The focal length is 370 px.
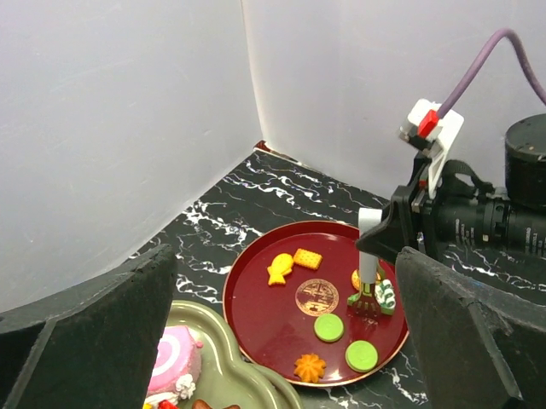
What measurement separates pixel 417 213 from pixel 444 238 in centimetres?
3.5

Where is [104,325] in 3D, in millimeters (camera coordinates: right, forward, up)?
(-42, 94, -31)

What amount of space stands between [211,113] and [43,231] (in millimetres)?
376

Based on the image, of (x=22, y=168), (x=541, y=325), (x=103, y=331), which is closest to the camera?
(x=541, y=325)

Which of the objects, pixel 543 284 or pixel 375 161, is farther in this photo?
pixel 375 161

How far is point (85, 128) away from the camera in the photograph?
1.909 feet

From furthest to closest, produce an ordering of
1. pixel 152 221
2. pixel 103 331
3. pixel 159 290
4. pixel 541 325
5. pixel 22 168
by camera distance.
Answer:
pixel 152 221, pixel 22 168, pixel 159 290, pixel 103 331, pixel 541 325

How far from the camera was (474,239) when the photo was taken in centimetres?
32.0

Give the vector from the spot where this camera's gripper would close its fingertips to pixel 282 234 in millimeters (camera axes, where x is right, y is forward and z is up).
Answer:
(14, 545, -38)

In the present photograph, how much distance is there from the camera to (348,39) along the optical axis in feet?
2.072

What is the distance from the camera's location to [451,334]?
0.096 meters

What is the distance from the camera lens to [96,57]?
1.835 feet

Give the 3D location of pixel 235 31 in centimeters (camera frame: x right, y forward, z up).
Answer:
(-7.4, 74.7, 34.7)

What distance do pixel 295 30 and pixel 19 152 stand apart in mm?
495

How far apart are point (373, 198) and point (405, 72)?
0.865 feet

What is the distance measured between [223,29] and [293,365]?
0.618 metres

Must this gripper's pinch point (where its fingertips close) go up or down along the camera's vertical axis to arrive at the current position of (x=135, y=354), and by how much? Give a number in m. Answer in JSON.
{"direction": "down", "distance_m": 0.026}

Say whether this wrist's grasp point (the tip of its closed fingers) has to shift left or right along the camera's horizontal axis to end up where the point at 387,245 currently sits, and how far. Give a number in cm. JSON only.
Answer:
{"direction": "right", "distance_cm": 11.8}

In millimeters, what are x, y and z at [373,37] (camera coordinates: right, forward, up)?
(167, 603, 276)

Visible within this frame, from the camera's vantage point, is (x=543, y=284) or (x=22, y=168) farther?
(x=543, y=284)

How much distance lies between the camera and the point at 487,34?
49.8 cm

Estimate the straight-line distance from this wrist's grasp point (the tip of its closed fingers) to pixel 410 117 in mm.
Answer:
223

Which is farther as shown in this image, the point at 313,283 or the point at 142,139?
the point at 142,139

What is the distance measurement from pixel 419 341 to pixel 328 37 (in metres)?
0.638

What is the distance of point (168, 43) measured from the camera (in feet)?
2.109

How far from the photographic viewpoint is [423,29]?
1.792 feet

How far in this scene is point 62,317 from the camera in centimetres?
7.9
